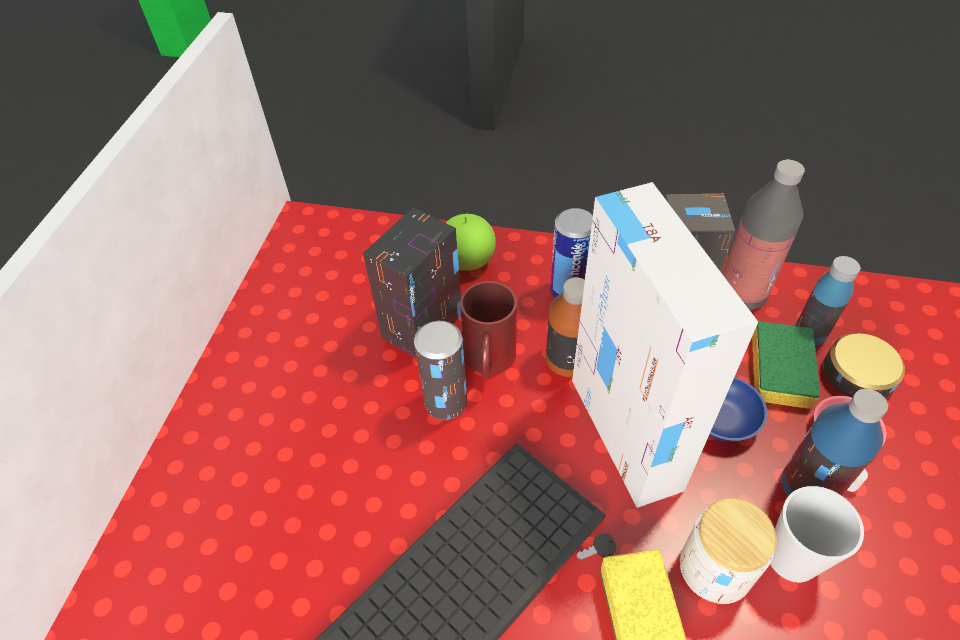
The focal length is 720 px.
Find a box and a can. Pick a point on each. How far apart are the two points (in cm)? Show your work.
Box: pixel (414, 277), depth ≈ 81.9 cm
Can: pixel (441, 369), depth ≈ 78.6 cm
Gap across the image ≈ 10.8 cm
Depth gap = 81.9 - 78.6 = 3.3 cm
Distance = sqrt(gap across the image^2 + depth gap^2) = sqrt(10.8^2 + 3.3^2) = 11.3 cm
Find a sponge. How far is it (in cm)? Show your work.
Location: (785, 364)
Edges: (753, 366), (816, 364)
Size in pixels = sqrt((816 - 753)^2 + (366 - 364)^2) = 63 px
Actual size ≈ 7.5 cm
Distance = focal length * actual size / size in pixels = 720 * 7.5 / 63 = 85.7 cm
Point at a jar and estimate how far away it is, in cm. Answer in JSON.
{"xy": [727, 550], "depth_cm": 66.1}
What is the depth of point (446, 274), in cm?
88.3
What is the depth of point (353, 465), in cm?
83.8
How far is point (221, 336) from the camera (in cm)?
96.5
